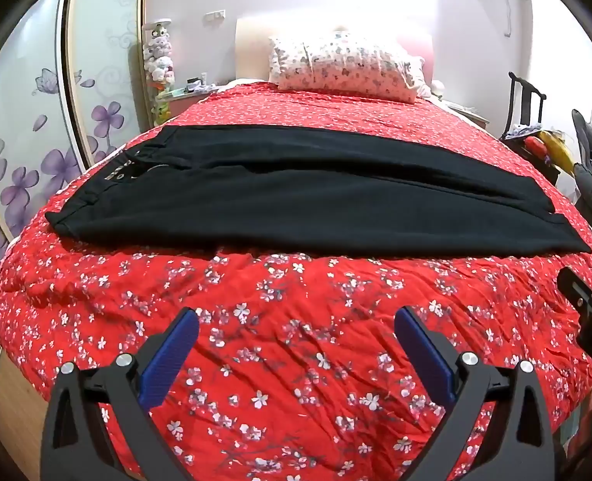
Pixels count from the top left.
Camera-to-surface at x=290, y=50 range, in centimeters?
~89.0 centimetres
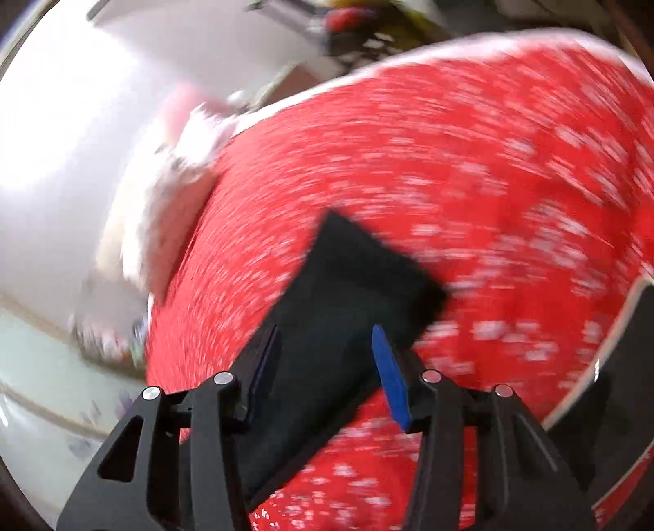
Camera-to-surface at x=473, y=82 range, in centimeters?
~16.8 centimetres
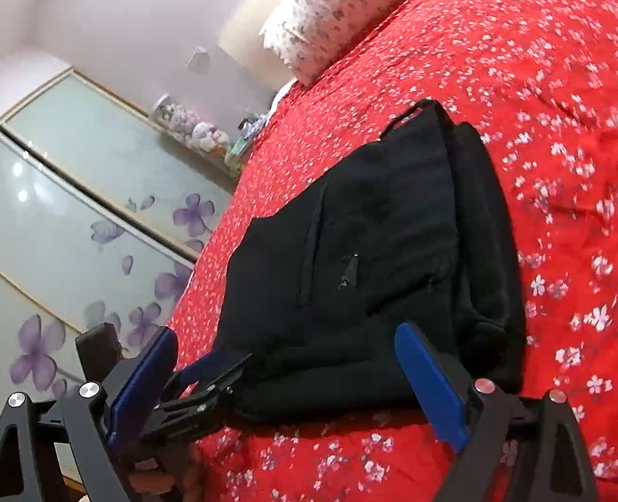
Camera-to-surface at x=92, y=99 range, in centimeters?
~163.1 centimetres
